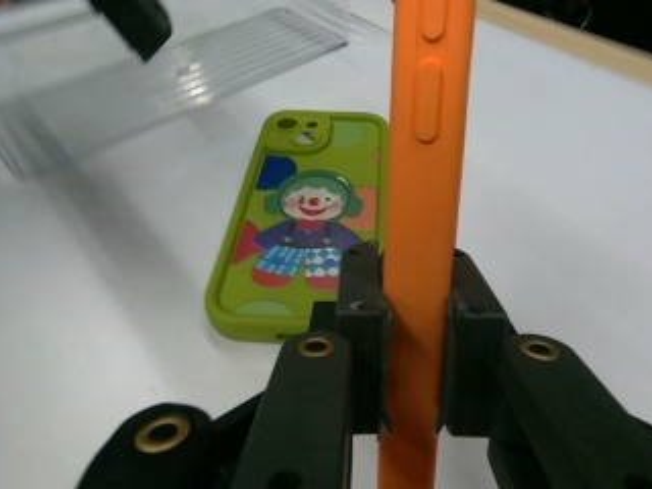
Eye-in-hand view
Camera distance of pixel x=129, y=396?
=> 0.175 m
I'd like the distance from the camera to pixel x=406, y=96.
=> 0.063 m
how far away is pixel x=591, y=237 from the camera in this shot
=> 0.208 m
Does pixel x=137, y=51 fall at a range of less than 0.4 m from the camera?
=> yes
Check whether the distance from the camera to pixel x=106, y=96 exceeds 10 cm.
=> yes
